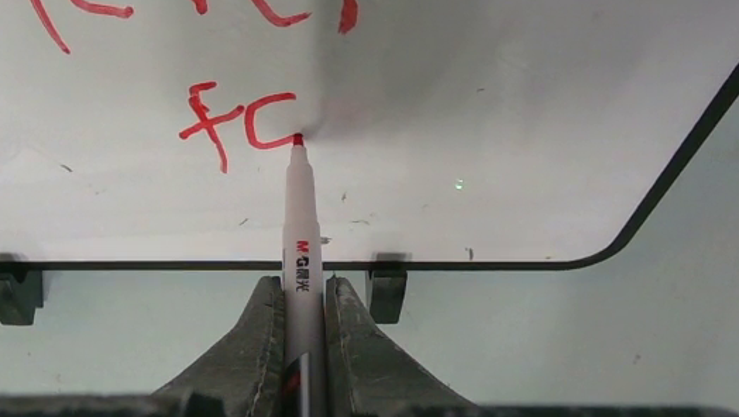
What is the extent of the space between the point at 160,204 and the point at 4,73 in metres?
0.07

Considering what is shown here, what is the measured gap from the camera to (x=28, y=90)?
0.546ft

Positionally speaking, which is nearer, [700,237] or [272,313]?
[272,313]

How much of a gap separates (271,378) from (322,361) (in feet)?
0.04

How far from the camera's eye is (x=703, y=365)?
28.4 centimetres

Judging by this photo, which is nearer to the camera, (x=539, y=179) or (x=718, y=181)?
(x=539, y=179)

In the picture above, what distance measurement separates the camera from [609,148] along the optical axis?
0.20 m

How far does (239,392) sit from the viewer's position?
0.252ft

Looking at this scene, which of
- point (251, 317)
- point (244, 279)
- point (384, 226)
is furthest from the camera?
point (244, 279)

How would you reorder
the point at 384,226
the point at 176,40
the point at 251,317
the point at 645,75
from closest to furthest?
the point at 251,317, the point at 176,40, the point at 645,75, the point at 384,226

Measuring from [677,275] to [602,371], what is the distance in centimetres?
5.4

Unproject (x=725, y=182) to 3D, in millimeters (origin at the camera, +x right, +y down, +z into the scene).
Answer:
(154, -11, 278)

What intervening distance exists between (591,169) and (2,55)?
0.602 ft

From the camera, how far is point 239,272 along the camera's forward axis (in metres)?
0.26

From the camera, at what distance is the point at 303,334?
4.06 inches

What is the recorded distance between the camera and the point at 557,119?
0.625 ft

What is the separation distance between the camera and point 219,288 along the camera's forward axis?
0.852 feet

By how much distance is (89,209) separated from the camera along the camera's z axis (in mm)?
209

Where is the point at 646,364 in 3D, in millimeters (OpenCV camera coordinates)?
(123, 70, 282)

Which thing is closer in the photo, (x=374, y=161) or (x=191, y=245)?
(x=374, y=161)

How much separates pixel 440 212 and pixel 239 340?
5.36 inches

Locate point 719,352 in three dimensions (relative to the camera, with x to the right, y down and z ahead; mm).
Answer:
(156, 65, 285)

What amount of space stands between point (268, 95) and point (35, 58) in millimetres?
64
